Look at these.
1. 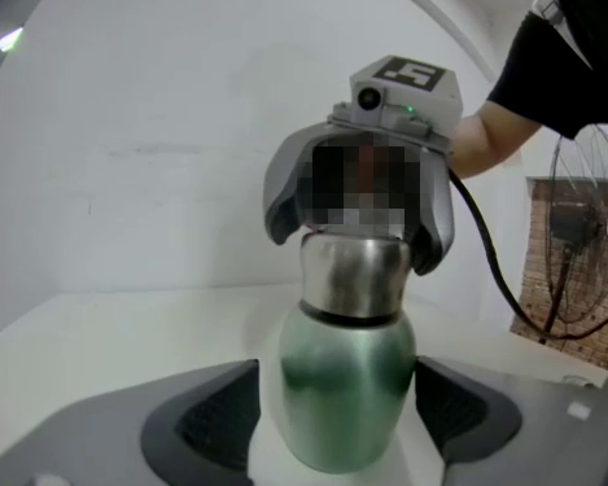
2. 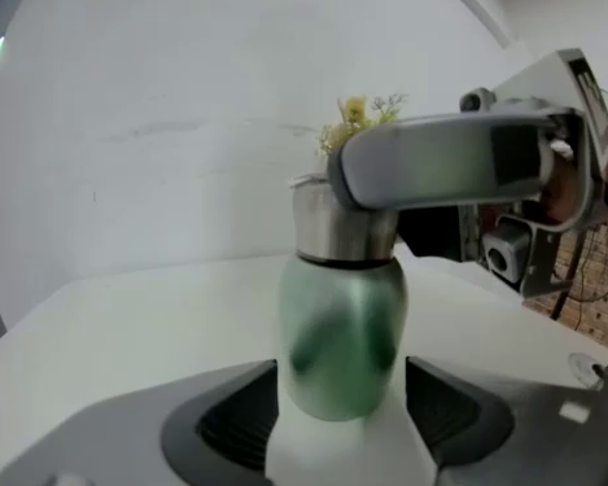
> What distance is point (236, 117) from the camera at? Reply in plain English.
The camera depth at point (236, 117) is 15.1 inches.
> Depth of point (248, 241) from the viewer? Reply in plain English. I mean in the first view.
From where the picture was taken, point (248, 241) is about 17.2 inches away.
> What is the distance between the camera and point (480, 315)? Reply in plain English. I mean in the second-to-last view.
From the lens, point (480, 315) is about 28.0 inches away.
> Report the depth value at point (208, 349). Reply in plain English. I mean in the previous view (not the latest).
Point (208, 349) has a depth from the camera of 8.3 inches.
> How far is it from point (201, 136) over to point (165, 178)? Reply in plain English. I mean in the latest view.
The vector from point (201, 136) to point (165, 178) has a length of 4.3 inches.
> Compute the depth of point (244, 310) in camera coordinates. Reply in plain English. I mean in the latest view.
The distance from the camera to point (244, 310) is 9.7 inches.
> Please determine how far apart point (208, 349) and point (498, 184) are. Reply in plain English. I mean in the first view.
The segment joining point (208, 349) and point (498, 184) has a length of 47.0 inches.
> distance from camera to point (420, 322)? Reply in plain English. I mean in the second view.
Point (420, 322) has a depth from the camera of 7.8 inches.
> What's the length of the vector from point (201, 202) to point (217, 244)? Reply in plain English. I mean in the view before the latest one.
Point (201, 202) and point (217, 244) sit about 3.6 inches from each other.
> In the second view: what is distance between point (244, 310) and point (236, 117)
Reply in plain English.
Going straight from point (244, 310) to point (236, 117) covers 15.1 inches.
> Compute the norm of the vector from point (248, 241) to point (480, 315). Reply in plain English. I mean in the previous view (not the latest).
The estimated distance from point (480, 315) to point (248, 241) is 43.9 inches.
